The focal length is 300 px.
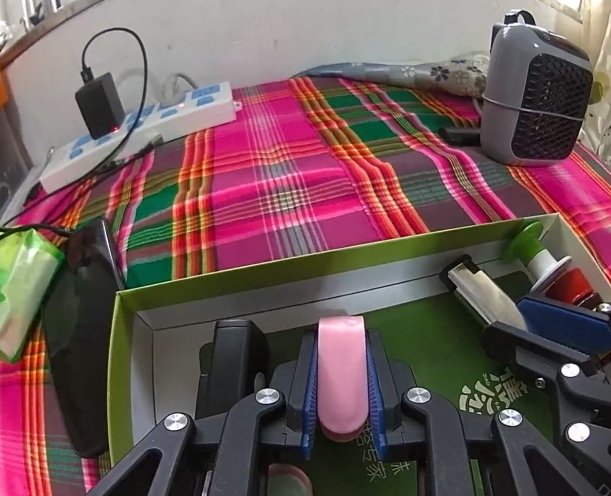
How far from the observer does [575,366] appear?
63 millimetres

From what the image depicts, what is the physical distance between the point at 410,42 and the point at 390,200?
0.33 m

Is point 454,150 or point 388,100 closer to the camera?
point 454,150

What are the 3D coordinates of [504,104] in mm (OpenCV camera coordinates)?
(146, -112, 172)

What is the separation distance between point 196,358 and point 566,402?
14.5 centimetres

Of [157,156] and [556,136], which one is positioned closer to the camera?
[556,136]

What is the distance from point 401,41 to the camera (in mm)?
350

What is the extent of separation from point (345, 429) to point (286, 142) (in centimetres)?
22.4

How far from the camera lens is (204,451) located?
2.43 inches

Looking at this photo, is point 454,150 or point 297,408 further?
point 454,150

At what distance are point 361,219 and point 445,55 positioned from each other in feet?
1.28

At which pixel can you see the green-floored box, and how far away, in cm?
(261,270), 11.6 cm

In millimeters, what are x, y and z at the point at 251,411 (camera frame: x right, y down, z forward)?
(-15, 43, 71)

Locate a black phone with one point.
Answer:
[79, 319]

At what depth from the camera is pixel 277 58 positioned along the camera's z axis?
35.1cm

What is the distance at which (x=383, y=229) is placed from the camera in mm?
175

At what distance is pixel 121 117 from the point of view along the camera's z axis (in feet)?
0.89

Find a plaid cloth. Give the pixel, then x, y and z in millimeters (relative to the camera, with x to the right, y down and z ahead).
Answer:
(281,183), at (-17, -44, 203)

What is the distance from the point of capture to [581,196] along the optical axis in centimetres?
18.9

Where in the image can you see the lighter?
(478, 290)

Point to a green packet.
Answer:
(8, 290)

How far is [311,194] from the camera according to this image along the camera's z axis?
19.6 centimetres
